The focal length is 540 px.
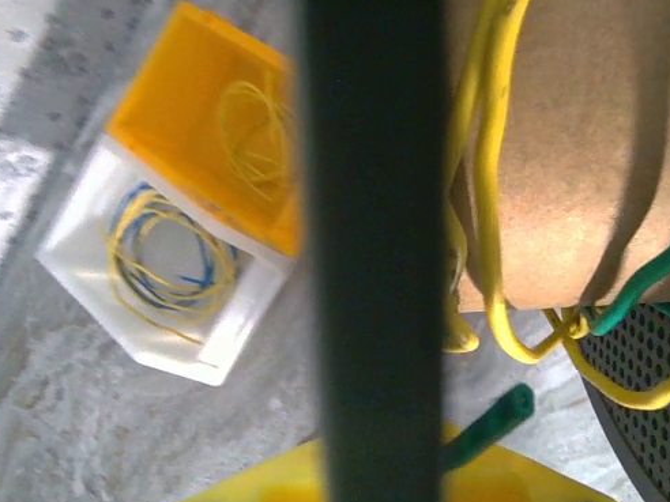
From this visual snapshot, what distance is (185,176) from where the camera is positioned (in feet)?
1.355

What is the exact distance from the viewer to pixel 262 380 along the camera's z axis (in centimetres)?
44.9

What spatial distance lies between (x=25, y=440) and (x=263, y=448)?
279 millimetres

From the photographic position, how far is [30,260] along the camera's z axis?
1.907 feet

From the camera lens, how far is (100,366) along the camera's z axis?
1.726 feet

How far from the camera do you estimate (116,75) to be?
557 mm

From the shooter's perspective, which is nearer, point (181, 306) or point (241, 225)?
point (241, 225)

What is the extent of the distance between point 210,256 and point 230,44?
16.9 cm

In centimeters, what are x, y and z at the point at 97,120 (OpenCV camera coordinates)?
(-24.0, -13.3, 56.1)

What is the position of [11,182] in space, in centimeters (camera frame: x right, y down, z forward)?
(-32.7, -6.9, 56.6)

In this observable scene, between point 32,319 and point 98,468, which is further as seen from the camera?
point 32,319

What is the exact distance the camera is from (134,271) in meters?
0.471

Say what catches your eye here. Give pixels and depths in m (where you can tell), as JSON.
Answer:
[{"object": "orange bin", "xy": [203, 101], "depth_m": 0.477}, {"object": "yellow cable", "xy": [482, 182]}, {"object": "white bin", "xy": [142, 264], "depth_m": 0.476}]

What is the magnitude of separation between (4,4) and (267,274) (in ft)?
1.085

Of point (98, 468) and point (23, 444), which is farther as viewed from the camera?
point (23, 444)

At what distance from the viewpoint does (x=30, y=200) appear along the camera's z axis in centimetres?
59.2

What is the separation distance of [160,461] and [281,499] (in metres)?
0.465

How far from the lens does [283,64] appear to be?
1.232ft
